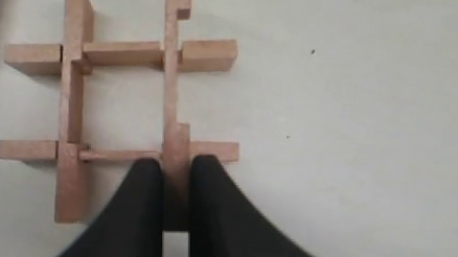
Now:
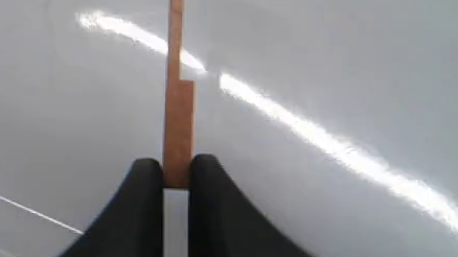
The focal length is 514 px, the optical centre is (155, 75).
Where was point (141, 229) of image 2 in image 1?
on the gripper
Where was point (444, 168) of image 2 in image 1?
out of view
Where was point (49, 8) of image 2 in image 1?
out of view
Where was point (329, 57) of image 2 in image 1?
out of view
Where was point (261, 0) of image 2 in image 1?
out of view
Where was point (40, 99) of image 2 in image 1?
out of view
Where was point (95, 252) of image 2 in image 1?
on the gripper
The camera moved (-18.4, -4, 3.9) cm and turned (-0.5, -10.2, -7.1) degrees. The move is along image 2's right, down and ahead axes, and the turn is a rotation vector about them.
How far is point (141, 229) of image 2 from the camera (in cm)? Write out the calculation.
In image 1: it moves with the camera, so can't triangulate
Estimated depth ~ 8.3 cm
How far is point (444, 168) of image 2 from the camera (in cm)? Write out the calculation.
In image 1: out of view, so can't triangulate
Estimated depth ~ 16.5 cm
